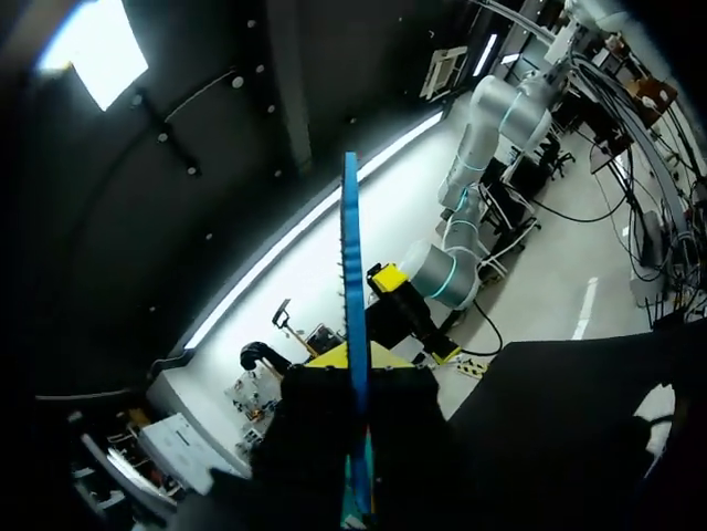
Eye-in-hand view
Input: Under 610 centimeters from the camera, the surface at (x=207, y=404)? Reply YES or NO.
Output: YES
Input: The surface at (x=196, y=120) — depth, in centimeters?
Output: The camera is 155.7 centimeters from the surface at (x=196, y=120).
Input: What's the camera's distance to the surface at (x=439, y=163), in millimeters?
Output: 3717 millimeters, roughly.
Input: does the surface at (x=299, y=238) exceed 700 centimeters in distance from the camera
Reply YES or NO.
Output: NO
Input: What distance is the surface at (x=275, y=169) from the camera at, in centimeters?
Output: About 308.3 centimeters.
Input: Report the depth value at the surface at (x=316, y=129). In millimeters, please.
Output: Roughly 3077 millimeters from the viewpoint.
